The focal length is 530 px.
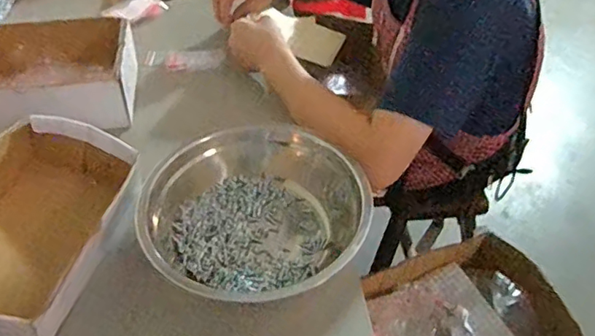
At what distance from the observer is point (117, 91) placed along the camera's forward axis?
2.547 ft

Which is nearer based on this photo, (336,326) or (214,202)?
(336,326)

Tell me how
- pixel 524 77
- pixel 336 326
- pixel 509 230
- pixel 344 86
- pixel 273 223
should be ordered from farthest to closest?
1. pixel 509 230
2. pixel 344 86
3. pixel 524 77
4. pixel 273 223
5. pixel 336 326

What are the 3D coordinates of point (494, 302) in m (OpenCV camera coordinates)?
(0.388, 0.264, 1.043)

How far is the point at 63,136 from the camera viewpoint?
0.680 metres

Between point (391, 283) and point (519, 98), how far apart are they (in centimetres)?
45.1

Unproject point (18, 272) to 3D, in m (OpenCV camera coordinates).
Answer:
(-0.340, 0.128, 0.646)

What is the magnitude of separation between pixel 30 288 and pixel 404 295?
27.94 inches

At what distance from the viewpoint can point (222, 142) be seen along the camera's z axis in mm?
678

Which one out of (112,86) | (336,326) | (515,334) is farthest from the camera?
(515,334)

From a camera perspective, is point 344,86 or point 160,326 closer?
point 160,326

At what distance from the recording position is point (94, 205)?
2.234 feet

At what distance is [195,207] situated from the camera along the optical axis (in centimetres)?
64.9

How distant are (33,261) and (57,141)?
5.98 inches

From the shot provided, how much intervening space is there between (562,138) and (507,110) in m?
1.617

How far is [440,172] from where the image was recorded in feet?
3.434

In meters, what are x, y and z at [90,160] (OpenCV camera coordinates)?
(-0.268, -0.010, 0.687)

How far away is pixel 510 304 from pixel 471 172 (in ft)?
0.872

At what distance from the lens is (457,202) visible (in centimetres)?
108.8

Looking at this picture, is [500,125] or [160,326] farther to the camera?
[500,125]

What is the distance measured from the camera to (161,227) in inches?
24.45

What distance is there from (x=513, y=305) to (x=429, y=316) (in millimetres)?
166

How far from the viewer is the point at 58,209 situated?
2.209 ft
